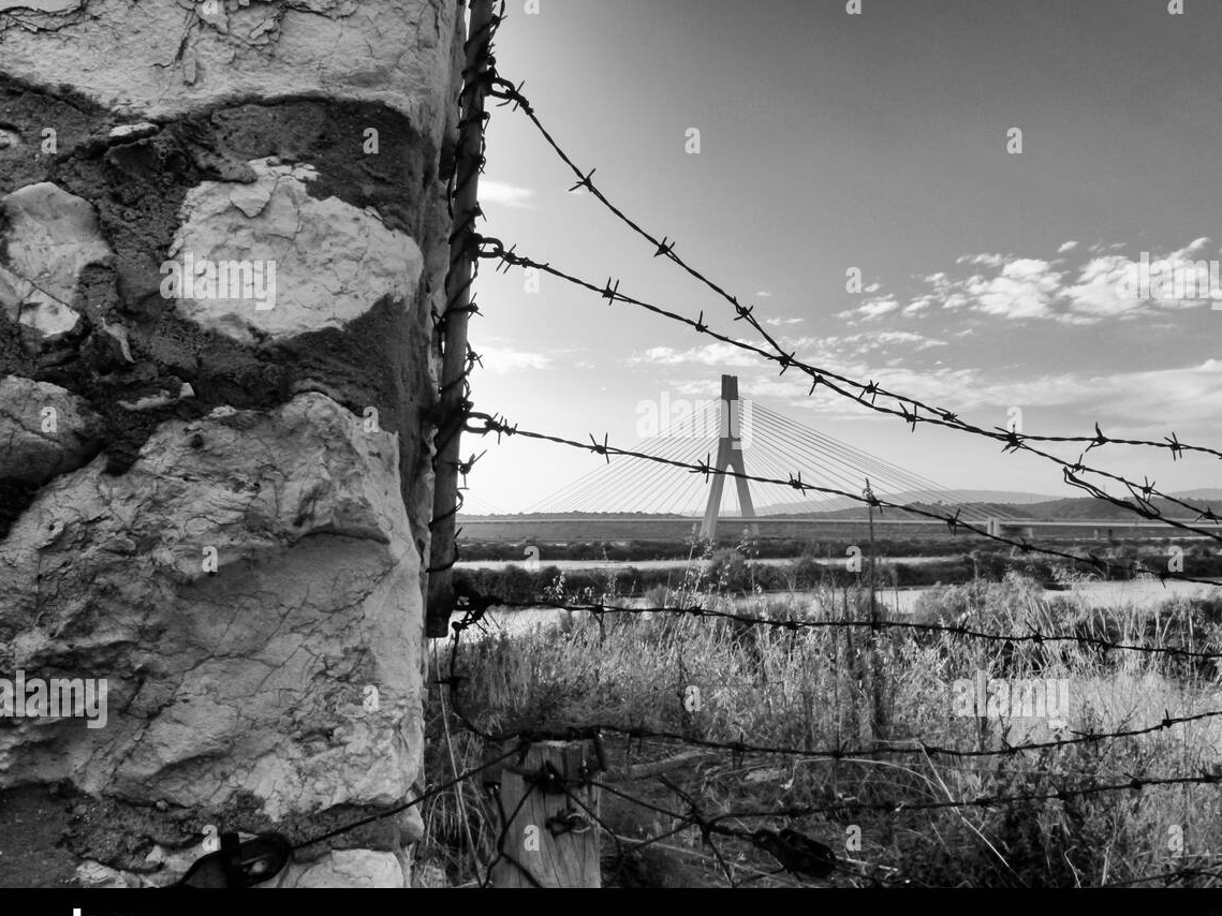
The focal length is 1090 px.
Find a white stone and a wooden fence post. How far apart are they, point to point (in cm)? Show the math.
White stone: at (289, 256), depth ≈ 95.8 cm
Wooden fence post: at (550, 820), depth ≈ 102.3 cm
Gap across the image ≈ 56.2 cm
Depth gap = 102.3 - 95.8 = 6.5 cm
Total distance = √(gap across the image² + depth gap²) = √(56.2² + 6.5²) = 56.6 cm
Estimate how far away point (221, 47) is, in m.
0.97
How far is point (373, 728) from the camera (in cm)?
94.2
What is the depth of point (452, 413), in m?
1.11
